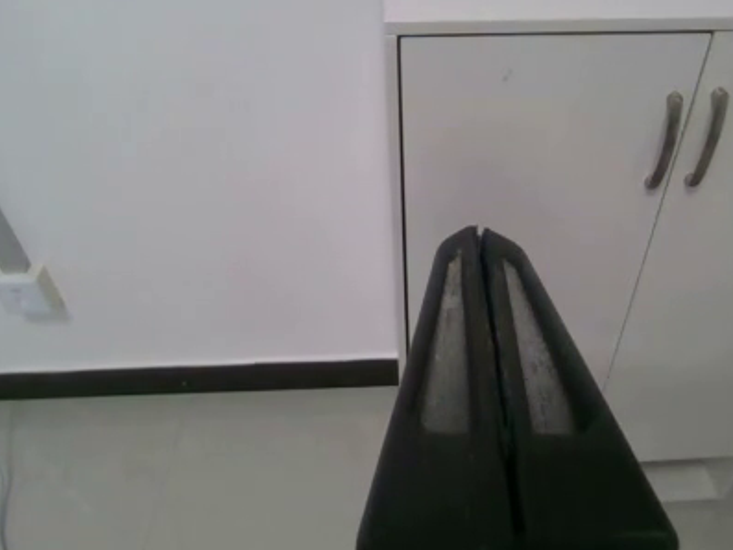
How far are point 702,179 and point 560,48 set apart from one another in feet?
0.65

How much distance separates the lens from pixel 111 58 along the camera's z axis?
2.538ft

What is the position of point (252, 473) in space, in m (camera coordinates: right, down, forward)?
(-0.193, 0.341, 1.062)

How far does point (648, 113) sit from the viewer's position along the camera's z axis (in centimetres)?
49.2

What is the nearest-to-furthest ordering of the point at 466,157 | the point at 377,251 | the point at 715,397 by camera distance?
1. the point at 466,157
2. the point at 715,397
3. the point at 377,251

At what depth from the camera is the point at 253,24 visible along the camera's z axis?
741 mm

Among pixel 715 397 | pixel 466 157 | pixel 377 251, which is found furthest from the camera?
pixel 377 251

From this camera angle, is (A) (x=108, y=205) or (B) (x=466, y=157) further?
(A) (x=108, y=205)

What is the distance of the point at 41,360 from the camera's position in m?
1.15

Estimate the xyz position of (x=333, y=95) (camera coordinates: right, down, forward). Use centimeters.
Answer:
(-4.1, -23.3, 79.4)

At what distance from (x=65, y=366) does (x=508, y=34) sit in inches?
40.31

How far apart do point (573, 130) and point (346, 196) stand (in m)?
0.45

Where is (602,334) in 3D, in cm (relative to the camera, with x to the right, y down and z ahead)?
(27.5, 7.0, 67.8)

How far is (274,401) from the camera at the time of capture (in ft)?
3.82

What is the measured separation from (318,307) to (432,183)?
550 mm

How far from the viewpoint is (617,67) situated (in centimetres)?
46.5

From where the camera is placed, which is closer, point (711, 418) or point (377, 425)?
point (711, 418)

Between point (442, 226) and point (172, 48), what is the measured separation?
0.43 meters

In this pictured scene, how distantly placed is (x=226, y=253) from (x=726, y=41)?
743 millimetres

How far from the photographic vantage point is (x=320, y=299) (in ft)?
3.40

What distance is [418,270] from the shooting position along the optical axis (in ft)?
1.94

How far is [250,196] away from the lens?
90.3cm

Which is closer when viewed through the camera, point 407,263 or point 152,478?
point 407,263
